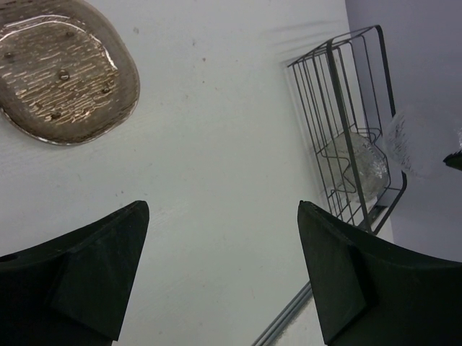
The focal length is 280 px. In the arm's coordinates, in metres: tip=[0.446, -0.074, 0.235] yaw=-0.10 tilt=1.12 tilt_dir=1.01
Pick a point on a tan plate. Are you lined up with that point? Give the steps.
Tan plate: pixel (69, 78)
Where the gripper would land, going straight down: (92, 199)
Offset right in the image ≈ -0.032 m
Offset up in the image ≈ 0.127 m
Image right, in the arm's axes = (cos(yaw), sin(yaw)) = (cos(-0.10), sin(-0.10)) = (0.995, -0.100)
Image up, in the arm's axes = (-sin(yaw), cos(yaw)) = (0.100, 0.995)
Move = offset right × image right + offset up × image up = -0.032 × (0.995, -0.100) + 0.127 × (0.100, 0.995) = (-0.019, 0.130) m
Goal = tip + move = (0.446, -0.074) + (-0.019, 0.130) = (0.427, 0.056) m
Distance to move = √((-0.019)² + 0.130²) = 0.131 m
Lined up (within 0.02 m)? 0.131 ≥ 0.02, so no
